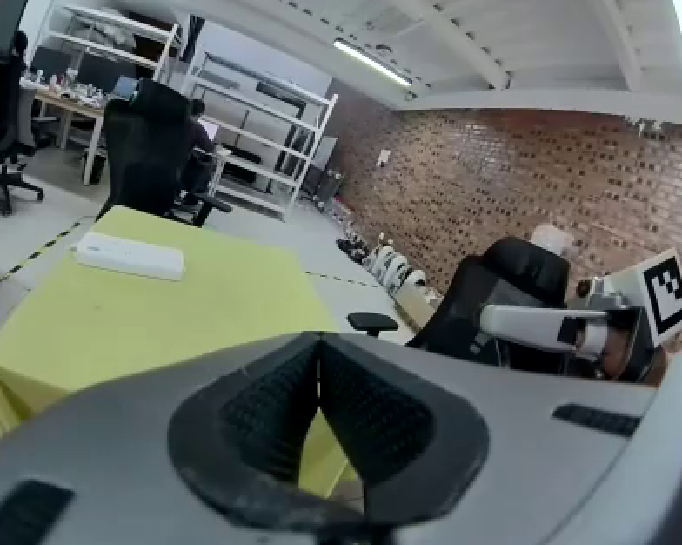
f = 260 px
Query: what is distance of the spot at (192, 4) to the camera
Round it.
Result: Depth: 204 centimetres.
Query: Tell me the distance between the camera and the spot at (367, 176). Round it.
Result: Roughly 445 centimetres from the viewpoint.
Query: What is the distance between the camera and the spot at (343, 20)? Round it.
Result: Its depth is about 233 centimetres.
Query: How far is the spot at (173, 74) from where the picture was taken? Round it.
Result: 266 centimetres from the camera.
